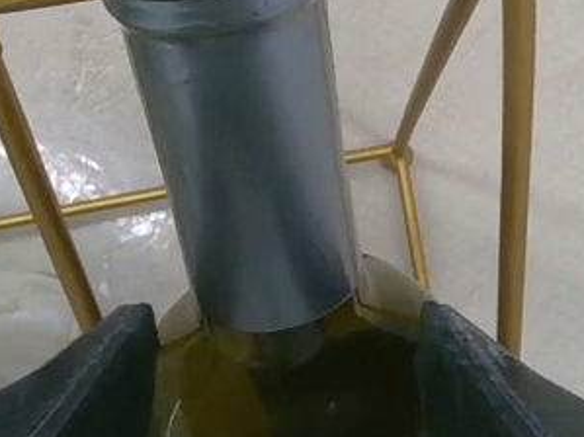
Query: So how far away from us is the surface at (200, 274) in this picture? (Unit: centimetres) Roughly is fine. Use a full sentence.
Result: From where the picture was taken, the surface at (200, 274) is about 13 cm away.
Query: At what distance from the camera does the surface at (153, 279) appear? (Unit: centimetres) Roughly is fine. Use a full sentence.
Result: Relative to the camera, the surface at (153, 279) sits at a depth of 33 cm.
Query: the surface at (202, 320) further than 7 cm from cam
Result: Yes.
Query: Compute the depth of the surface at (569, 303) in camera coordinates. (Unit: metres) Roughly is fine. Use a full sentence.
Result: The range from the camera to the surface at (569, 303) is 0.32 m.
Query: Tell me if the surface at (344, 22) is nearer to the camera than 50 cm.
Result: Yes.
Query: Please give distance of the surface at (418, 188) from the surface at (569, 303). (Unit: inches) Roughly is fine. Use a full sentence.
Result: The estimated distance from the surface at (569, 303) to the surface at (418, 188) is 3 in.
